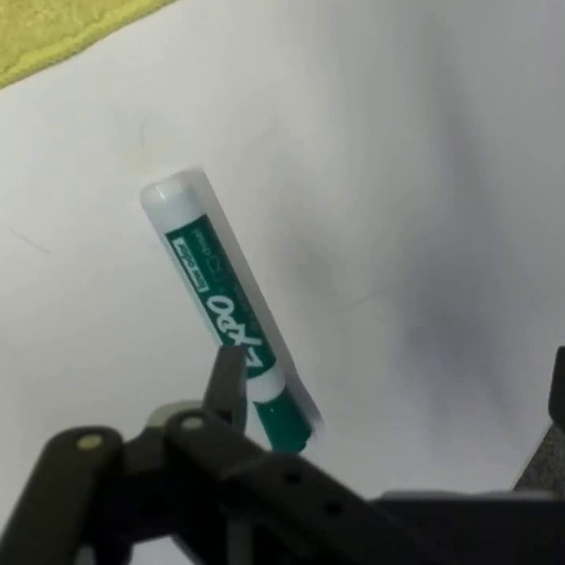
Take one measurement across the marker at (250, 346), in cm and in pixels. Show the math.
True size: about 12.0 cm
Edges: (167, 178), (302, 449)
Size in the image = sqrt((302 - 167)^2 + (449 - 178)^2) = 303 px
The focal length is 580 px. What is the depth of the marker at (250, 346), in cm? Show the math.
Depth = focal length * true size / size in the image = 580 * 12.0 / 303 = 23.0 cm
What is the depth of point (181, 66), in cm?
20.6
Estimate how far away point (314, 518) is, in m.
0.082
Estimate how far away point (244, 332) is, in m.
0.217
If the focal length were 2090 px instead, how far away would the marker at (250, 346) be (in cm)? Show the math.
Depth = focal length * true size / size in the image = 2090 * 12.0 / 303 = 82.8 cm
